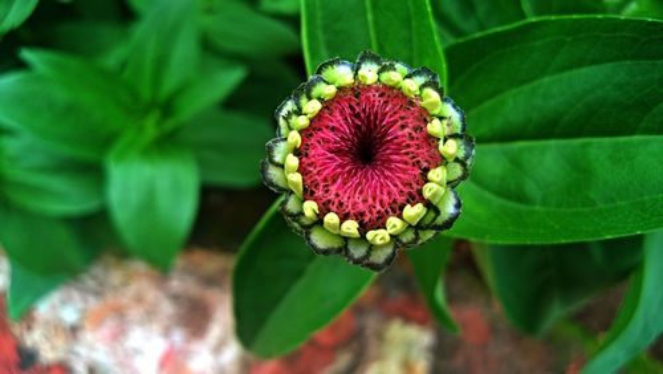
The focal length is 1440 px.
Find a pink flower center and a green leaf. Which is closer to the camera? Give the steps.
Pink flower center: at (367, 155), depth ~ 13.1 cm
Green leaf: at (554, 276), depth ~ 19.4 cm
Depths: 13.1 < 19.4
Closer to the camera: pink flower center
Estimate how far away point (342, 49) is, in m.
0.152
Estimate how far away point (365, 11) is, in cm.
15.1
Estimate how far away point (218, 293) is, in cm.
19.9
